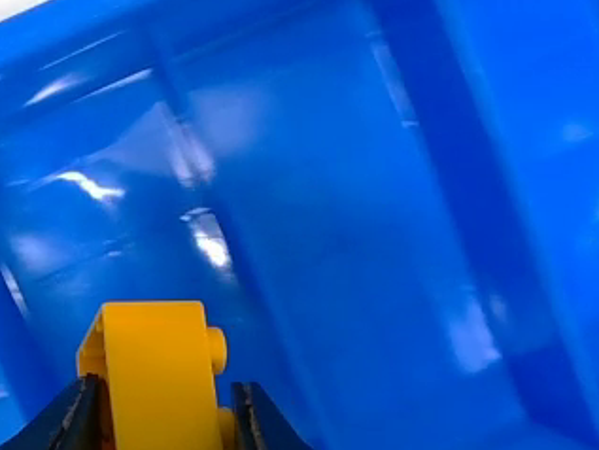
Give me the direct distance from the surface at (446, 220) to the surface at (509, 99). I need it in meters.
0.050 m
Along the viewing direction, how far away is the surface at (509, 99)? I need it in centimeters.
29.5 cm
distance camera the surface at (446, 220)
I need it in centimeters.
29.1 cm
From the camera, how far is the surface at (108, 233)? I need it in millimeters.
265 mm
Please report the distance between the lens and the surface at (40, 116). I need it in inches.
10.2 in
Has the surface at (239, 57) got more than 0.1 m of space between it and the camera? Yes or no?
yes
